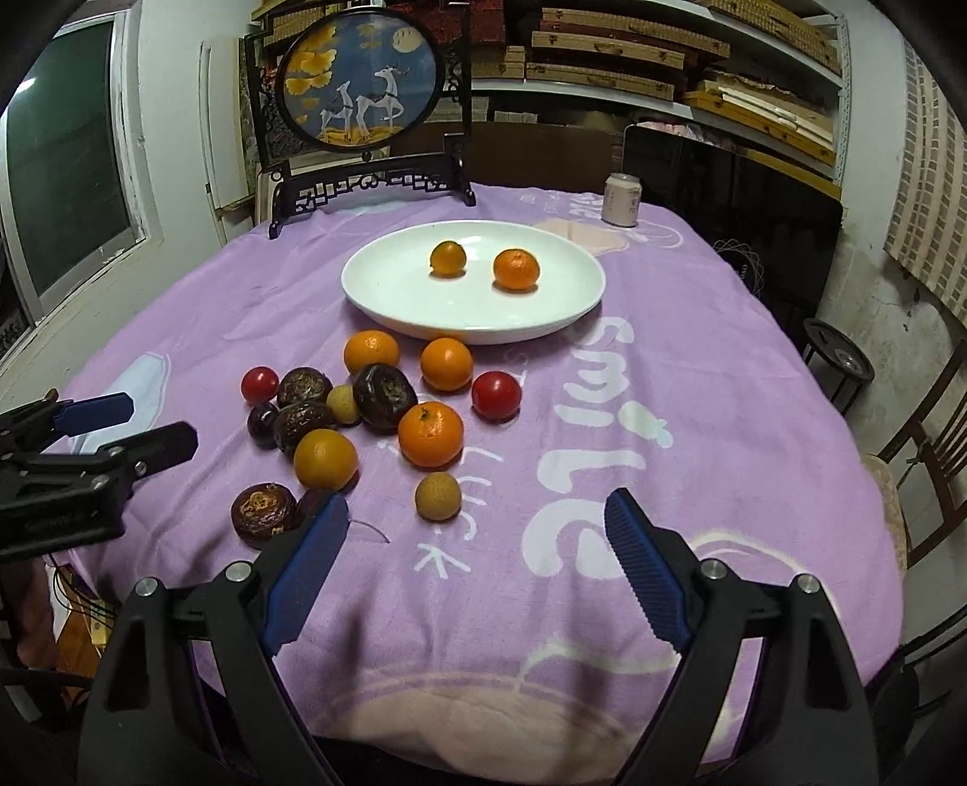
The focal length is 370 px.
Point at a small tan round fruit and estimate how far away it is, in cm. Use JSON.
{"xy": [437, 496], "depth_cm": 17.7}
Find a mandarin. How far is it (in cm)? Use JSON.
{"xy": [515, 269], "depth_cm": 33.7}
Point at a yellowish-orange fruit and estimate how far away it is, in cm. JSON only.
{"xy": [448, 259], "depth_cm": 35.8}
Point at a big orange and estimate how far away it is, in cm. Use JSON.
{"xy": [431, 434], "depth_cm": 20.0}
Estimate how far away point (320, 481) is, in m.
0.181
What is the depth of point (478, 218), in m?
0.559
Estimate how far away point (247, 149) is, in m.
1.136
